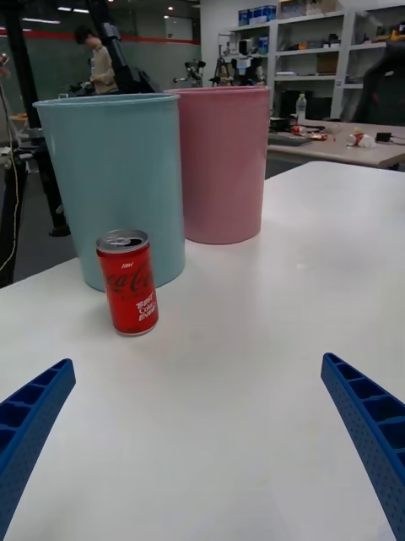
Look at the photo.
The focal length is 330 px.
<question>distance camera the spot at (327, 108)</question>
<answer>Approximately 643 centimeters.</answer>
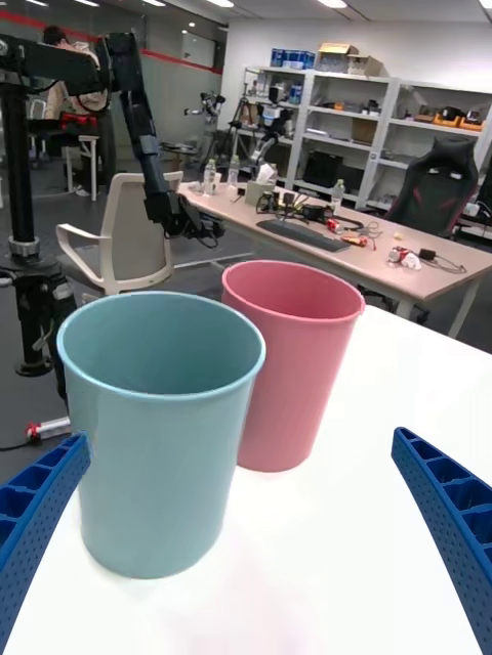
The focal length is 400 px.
<question>distance camera the spot at (164, 79)</question>
<answer>Approximately 689 centimeters.</answer>
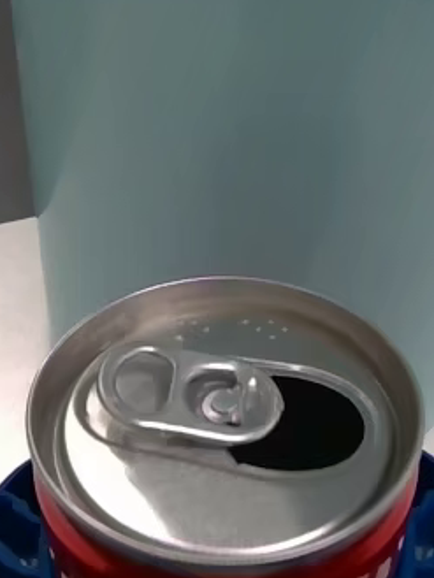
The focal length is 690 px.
<question>distance camera the spot at (76, 60)</question>
<answer>Approximately 14 centimeters.</answer>
